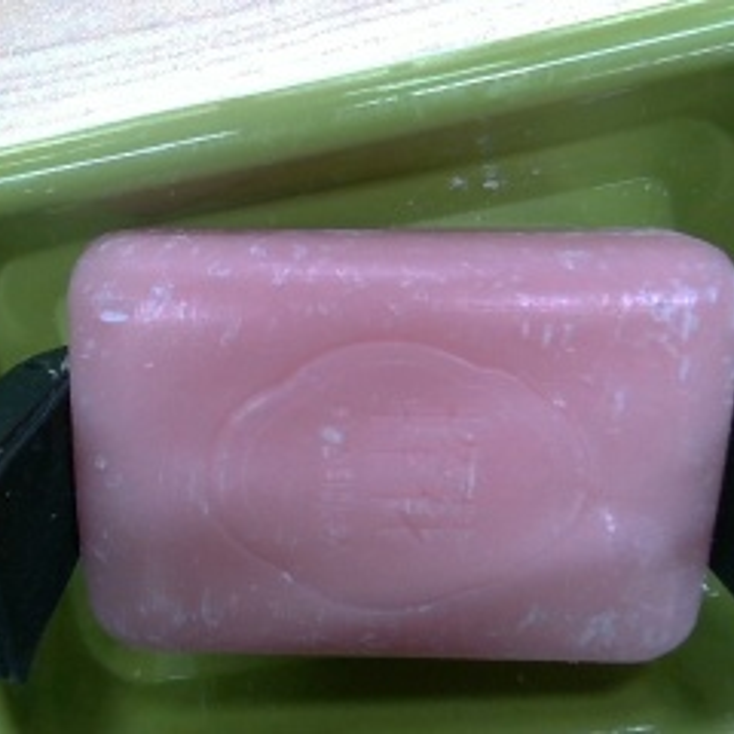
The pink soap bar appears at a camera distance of 2.7 inches.
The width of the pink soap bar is 1.9 inches.
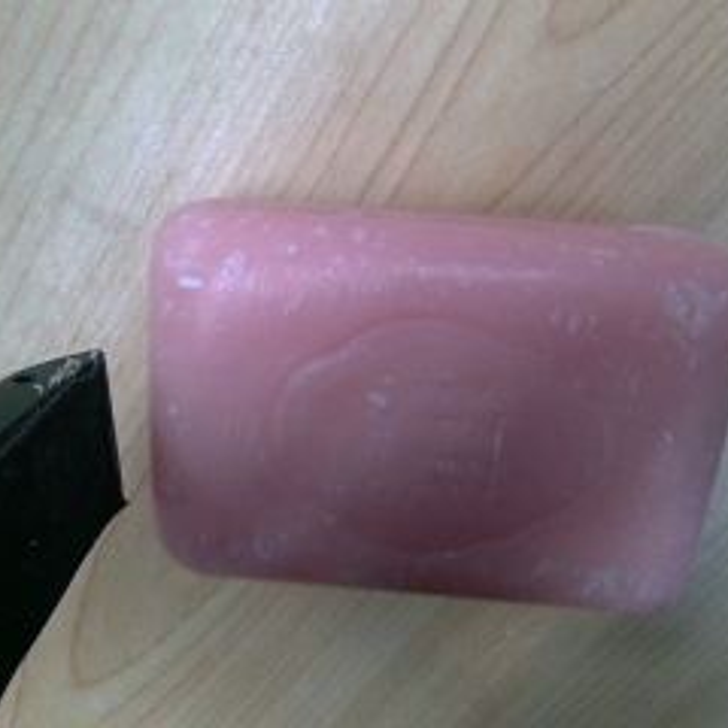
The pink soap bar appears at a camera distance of 2.6 inches.
